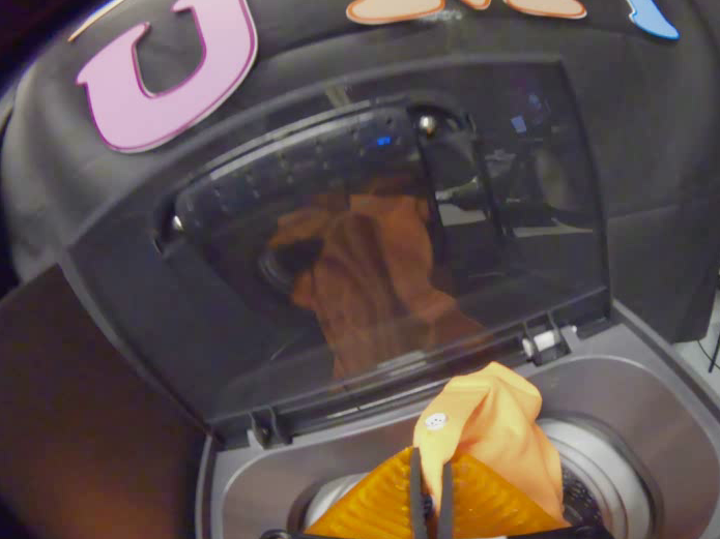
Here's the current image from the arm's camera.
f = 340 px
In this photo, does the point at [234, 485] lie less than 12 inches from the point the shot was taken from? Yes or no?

yes

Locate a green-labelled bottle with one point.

not in view

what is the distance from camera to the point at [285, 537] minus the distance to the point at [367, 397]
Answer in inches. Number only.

-7.5

